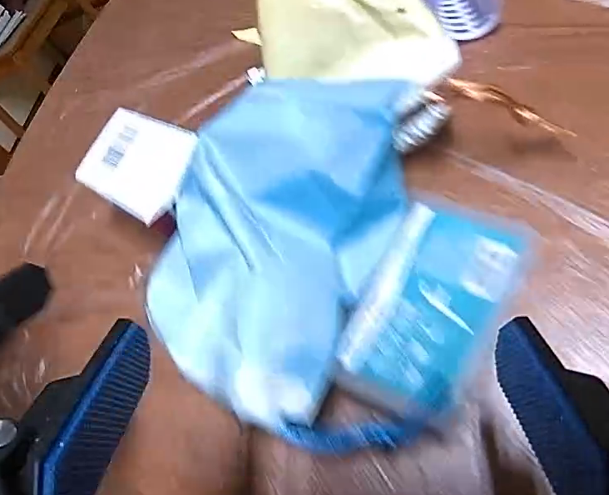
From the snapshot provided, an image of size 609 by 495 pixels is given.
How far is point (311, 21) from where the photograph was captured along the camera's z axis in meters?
0.214

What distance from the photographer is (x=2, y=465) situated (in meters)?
0.066

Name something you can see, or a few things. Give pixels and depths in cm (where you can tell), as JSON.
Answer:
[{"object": "brown wrapper", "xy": [500, 117]}, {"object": "teal packet", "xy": [435, 294], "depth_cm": 17.2}, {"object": "blue plastic bag", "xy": [286, 221], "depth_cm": 17.2}]

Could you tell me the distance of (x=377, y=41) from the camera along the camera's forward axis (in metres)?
0.207

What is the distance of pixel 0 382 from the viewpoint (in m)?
0.262

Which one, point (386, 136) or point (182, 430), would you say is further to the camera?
point (182, 430)

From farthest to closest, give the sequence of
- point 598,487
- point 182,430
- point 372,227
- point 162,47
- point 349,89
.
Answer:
point 162,47
point 182,430
point 372,227
point 349,89
point 598,487

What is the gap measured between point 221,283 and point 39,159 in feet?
0.888

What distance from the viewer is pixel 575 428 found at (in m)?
0.072

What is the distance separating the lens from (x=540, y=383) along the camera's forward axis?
8.7 cm

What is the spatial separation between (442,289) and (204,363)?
87 millimetres

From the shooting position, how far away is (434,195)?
22.0cm

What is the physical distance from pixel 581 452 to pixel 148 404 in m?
0.195

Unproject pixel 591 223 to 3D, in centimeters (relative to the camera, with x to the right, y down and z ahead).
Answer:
(11.6, -0.8, 18.5)

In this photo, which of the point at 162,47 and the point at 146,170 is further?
the point at 162,47

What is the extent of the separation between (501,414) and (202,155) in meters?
0.141

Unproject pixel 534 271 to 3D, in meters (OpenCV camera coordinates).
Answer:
(0.089, 0.011, 0.186)

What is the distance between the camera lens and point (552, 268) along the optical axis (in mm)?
184
